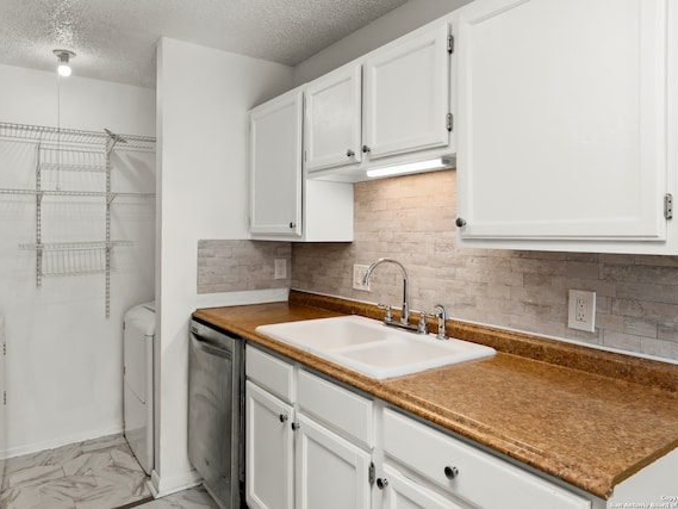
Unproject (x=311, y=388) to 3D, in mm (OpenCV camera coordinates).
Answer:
(-96, 466, 1651)

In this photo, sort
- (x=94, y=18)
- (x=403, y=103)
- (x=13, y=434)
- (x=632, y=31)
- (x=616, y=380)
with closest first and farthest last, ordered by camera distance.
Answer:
(x=632, y=31)
(x=616, y=380)
(x=403, y=103)
(x=94, y=18)
(x=13, y=434)

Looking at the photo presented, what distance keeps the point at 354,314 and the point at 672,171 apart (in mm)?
1598

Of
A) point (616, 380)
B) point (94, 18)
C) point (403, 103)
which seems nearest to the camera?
point (616, 380)

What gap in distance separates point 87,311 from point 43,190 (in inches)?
32.3

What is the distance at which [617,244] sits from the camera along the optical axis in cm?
118

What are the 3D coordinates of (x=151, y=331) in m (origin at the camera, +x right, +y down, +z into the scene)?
(-1.03, 0.42, 2.57)

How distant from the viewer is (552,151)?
4.23 ft

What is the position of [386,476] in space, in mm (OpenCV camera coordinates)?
(134, 625, 1337)

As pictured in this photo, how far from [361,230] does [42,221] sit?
6.66 ft

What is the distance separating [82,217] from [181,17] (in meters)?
1.52

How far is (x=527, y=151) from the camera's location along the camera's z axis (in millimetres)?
1347

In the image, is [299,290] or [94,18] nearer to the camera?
[94,18]

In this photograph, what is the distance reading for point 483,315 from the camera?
1.85 m

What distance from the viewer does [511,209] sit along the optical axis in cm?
139

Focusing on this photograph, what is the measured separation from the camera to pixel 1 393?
245 cm

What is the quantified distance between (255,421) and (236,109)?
1.71m

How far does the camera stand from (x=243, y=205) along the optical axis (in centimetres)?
275

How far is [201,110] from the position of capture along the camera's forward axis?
258 cm

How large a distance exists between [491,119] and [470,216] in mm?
299

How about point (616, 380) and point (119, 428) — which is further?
point (119, 428)

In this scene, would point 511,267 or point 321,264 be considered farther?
point 321,264

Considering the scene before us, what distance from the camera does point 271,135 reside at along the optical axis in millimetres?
2511
